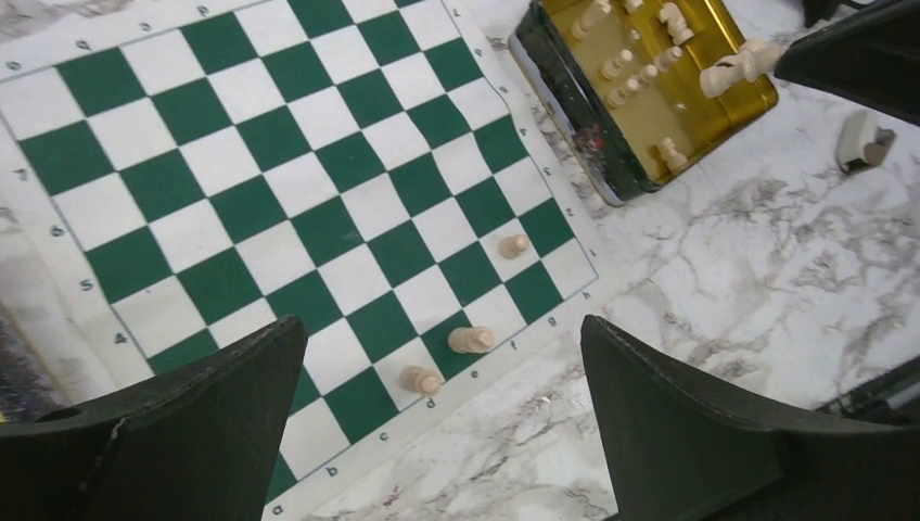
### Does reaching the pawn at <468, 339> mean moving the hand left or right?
That's right.

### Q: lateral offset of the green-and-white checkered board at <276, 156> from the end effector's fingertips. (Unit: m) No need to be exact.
0.12 meters left, roughly.

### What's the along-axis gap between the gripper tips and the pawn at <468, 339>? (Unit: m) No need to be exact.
Approximately 0.07 meters.

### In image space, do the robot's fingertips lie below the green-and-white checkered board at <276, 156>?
Yes.

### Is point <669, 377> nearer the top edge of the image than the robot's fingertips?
No.

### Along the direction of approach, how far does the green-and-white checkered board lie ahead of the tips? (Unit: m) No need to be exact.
0.18 meters in the pointing direction.

